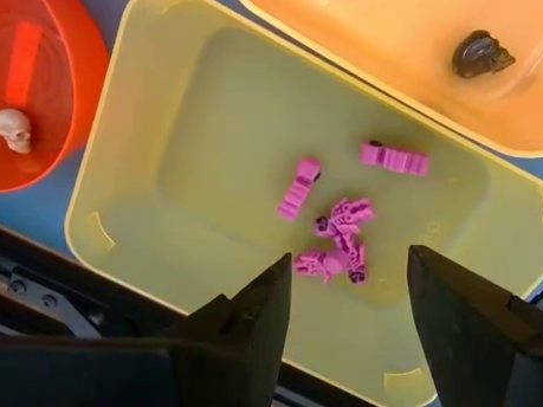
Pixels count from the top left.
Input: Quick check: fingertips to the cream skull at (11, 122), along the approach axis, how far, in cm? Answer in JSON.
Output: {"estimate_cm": 11.1}
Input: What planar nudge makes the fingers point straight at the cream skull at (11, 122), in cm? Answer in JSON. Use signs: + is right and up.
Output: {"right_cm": -17.1, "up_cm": 2.3}
